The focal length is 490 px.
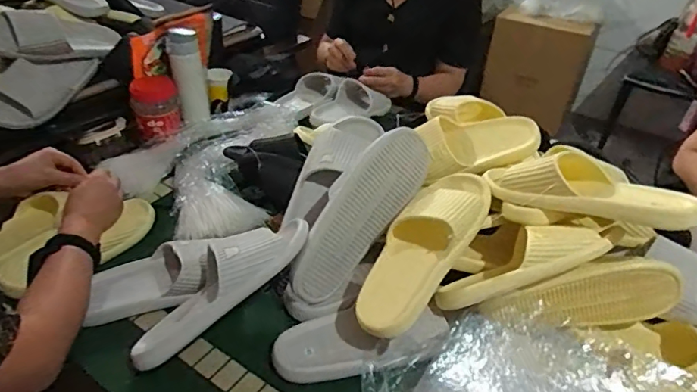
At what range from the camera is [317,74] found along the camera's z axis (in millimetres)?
1191

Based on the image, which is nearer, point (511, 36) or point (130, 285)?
point (130, 285)

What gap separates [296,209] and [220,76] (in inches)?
18.76

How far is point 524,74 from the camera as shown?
222.4cm

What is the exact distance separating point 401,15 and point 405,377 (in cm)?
103.5

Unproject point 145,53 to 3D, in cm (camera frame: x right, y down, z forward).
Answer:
(-39.4, -27.6, 95.6)

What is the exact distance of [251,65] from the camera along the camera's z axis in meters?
1.241

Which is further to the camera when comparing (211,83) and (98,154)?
(211,83)

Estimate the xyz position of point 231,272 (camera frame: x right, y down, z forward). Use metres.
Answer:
(-0.146, 0.095, 0.615)

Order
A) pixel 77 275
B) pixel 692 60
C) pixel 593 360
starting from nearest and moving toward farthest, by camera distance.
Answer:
pixel 593 360
pixel 77 275
pixel 692 60

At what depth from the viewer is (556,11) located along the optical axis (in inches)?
84.30

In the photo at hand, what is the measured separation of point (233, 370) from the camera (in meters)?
0.621

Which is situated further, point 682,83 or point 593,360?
point 682,83

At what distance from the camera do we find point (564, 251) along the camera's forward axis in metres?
0.599

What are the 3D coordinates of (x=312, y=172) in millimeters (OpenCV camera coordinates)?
(-56, -37, 768)

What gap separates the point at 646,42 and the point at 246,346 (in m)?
2.209

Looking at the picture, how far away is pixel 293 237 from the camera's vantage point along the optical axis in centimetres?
65.3

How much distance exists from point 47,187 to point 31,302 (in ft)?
0.882

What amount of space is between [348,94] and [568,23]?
1.401 meters

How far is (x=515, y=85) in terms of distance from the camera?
225.2cm

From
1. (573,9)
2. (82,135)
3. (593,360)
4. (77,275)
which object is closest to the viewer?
(593,360)

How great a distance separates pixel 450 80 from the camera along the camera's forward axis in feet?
4.372

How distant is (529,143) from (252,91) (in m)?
0.694
